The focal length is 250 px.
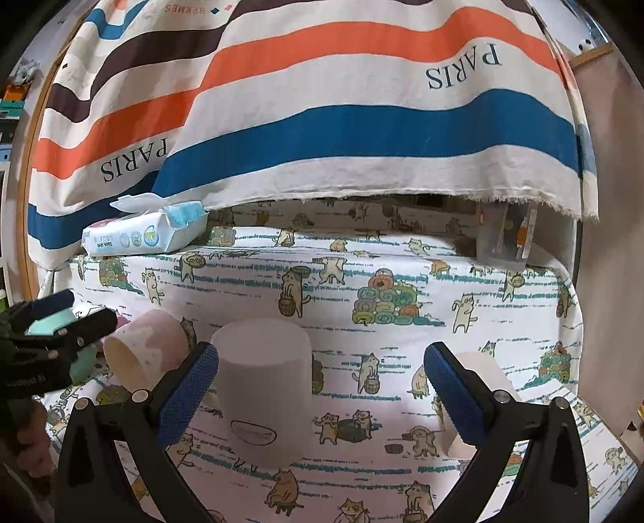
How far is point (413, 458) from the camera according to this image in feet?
0.525

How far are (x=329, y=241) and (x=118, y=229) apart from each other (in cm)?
29.8

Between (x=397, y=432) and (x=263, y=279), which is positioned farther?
(x=263, y=279)

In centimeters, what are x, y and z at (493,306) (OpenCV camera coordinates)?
(20.9, 4.3, 24.5)

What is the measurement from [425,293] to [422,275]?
19mm

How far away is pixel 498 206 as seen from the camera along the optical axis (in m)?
0.220

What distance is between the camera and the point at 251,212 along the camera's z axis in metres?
0.393

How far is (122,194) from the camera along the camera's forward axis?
29.9 cm

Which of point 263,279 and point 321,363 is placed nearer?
point 263,279

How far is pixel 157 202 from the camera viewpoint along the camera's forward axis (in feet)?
0.966

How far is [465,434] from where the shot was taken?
0.062 metres

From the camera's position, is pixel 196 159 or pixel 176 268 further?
pixel 196 159

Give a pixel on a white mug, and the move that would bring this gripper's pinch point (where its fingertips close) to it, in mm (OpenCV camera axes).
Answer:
(264, 382), offset (-37, 32, 9)

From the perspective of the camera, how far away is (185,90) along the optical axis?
0.276 meters

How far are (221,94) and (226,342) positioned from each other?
31.1 centimetres

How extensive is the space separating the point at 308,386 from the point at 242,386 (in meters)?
0.050

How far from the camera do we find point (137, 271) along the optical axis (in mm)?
271

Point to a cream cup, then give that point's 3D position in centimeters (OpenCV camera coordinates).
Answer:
(484, 371), at (15.9, 9.7, 18.9)

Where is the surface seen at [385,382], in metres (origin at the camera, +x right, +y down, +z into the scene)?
(0.075, 0.131, 0.264)
